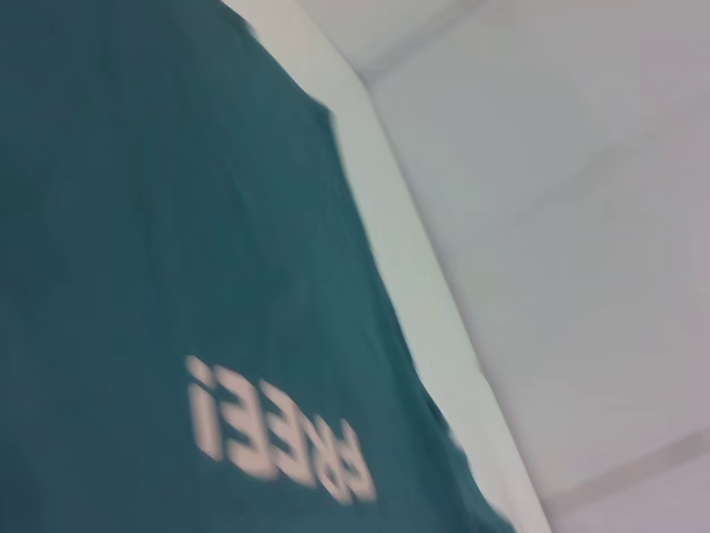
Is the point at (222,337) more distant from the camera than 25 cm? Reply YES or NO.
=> YES
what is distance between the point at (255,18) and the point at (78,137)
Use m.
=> Roughly 0.508 m
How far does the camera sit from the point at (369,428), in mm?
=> Roughly 506 mm
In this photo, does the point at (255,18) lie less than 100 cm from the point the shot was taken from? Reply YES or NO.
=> YES
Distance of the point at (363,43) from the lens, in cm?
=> Roughly 119.4 cm
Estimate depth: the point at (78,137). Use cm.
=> Roughly 35.3 cm
